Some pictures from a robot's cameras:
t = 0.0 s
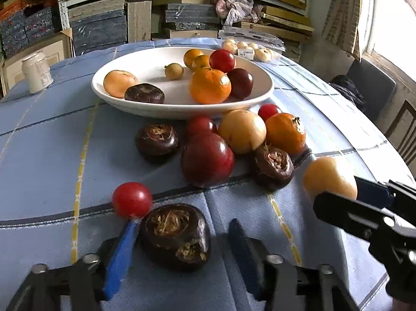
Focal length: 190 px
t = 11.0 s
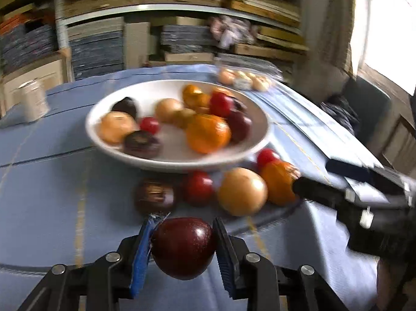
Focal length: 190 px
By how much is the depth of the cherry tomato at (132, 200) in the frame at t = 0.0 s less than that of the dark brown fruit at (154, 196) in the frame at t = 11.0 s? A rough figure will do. 4 centimeters.
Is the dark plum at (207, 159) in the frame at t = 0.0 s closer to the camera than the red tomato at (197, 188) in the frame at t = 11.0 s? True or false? True.
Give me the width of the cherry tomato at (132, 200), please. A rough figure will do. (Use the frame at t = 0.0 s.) 3 centimeters.
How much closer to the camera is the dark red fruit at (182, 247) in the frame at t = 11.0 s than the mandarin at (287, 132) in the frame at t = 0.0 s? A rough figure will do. 6 centimeters.
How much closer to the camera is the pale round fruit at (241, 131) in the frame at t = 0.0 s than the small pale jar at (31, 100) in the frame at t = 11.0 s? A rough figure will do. 12 centimeters.
